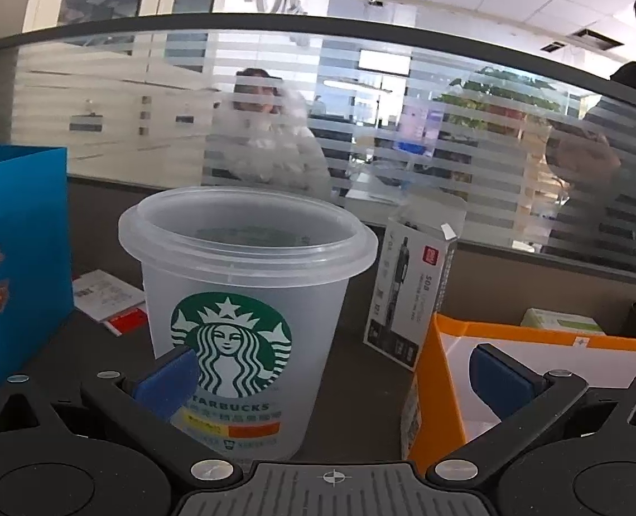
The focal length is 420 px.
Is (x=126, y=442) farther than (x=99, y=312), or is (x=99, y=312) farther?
(x=99, y=312)

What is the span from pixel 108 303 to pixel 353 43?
1.345 ft

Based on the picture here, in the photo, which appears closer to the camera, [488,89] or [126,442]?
[126,442]

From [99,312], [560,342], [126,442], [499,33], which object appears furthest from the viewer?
[499,33]

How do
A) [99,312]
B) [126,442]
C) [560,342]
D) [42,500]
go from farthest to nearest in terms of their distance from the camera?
[99,312], [560,342], [126,442], [42,500]

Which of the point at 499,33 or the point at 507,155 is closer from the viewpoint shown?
the point at 507,155

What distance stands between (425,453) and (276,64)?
1.313 feet

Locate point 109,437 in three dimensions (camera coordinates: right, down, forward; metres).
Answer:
(-0.046, 0.039, 0.077)

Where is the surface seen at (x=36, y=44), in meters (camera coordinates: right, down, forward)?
(-0.438, -0.322, 0.468)

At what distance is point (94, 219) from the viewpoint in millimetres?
521

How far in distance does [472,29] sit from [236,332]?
16.253 ft

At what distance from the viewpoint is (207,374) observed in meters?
0.227

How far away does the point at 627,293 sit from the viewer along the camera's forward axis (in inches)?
16.05

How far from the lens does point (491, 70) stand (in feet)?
1.243

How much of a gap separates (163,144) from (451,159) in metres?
0.340

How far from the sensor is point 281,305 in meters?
0.214

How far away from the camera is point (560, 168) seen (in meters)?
0.395

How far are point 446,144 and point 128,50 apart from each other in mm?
409

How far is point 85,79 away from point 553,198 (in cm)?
61.5

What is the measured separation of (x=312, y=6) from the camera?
3658mm

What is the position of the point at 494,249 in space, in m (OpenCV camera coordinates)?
(0.194, -0.008, 0.431)

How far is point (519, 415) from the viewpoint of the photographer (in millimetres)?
73

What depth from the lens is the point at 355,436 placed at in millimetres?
319
